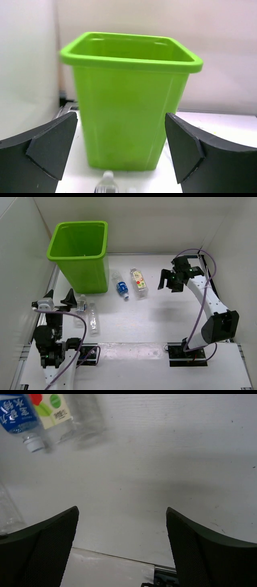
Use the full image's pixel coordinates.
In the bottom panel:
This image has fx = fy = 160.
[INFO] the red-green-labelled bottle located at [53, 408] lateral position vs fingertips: Left 0.10 m.
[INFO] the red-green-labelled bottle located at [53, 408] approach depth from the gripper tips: 0.14 m.
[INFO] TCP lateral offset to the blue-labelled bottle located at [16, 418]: Left 0.19 m.
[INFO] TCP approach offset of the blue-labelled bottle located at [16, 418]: 0.19 m.
